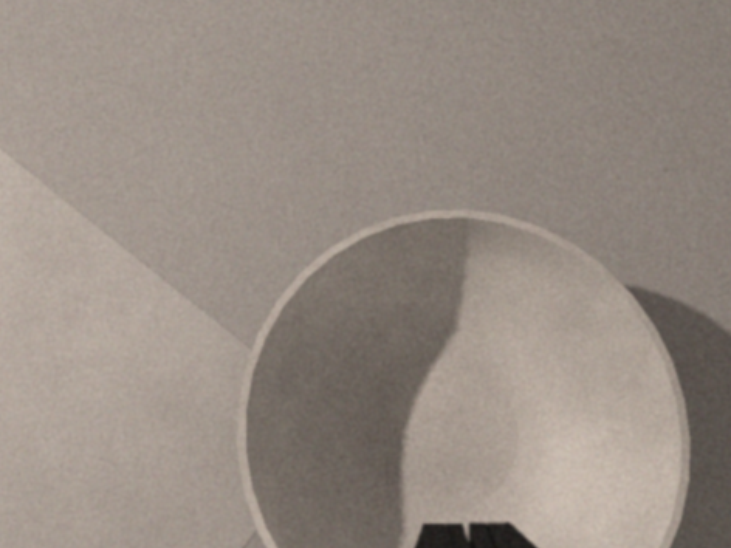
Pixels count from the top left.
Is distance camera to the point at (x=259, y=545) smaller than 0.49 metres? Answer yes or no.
yes
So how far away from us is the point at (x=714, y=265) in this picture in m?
About 0.357 metres.
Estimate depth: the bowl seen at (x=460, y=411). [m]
That's 0.332 metres.
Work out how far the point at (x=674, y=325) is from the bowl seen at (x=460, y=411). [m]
They're about 0.101 metres apart.
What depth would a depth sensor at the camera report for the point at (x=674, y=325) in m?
Around 0.349 metres.
